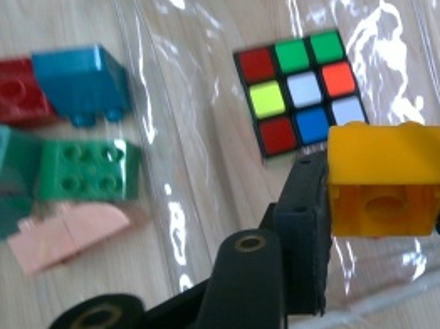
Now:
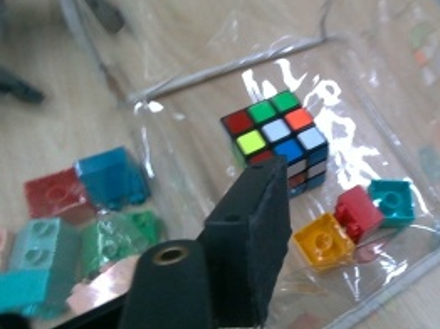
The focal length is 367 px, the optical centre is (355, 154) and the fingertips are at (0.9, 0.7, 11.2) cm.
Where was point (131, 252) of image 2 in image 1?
[99, 195]
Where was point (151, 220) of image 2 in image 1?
[126, 154]
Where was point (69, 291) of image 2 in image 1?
[16, 224]
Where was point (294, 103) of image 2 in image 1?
[339, 52]
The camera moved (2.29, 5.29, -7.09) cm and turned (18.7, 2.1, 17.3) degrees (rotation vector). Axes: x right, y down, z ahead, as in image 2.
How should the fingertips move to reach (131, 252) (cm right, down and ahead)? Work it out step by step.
Match in image 1: (99, 195)
Lens distortion: small
Without the rotation = (99, 195) rotated by (-18.7, -2.1, -17.3) degrees = (89, 421)
Disparity in y = 421 - 252 = 169 px
Pixels from centre = 421 - 154 = 267 px
Depth = (focal length * move down - pixels from centre * move ahead) / disparity = (367 * 5.29 - 267 * (-7.09)) / 169 = (1941.43 - (-1893.03)) / 169 = 3834.46 / 169 = 22.7 cm
Right of the camera ≈ -14.0 cm
Down from the camera ≈ 6.2 cm
Offset = (right, down, depth) - fingertips = (-14.0, 6.2, 22.7) - (0.9, 0.7, 11.2) = (-14.9, 5.5, 11.5) cm
Between the fingers? no
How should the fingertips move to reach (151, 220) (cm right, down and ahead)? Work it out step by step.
Match in image 1: (126, 154)
Lens distortion: small
Without the rotation = (126, 154) rotated by (-18.7, -2.1, -17.3) degrees = (116, 359)
Disparity in y = 359 - 220 = 139 px
Pixels from centre = 359 - 154 = 205 px
Depth = (focal length * move down - pixels from centre * move ahead) / disparity = (367 * 5.29 - 205 * (-7.09)) / 139 = (1941.43 - (-1453.45)) / 139 = 3394.88 / 139 = 24.4 cm
Right of the camera ≈ -13.7 cm
Down from the camera ≈ 4.5 cm
Offset = (right, down, depth) - fingertips = (-13.7, 4.5, 24.4) - (0.9, 0.7, 11.2) = (-14.6, 3.8, 13.2) cm
Between the fingers? no
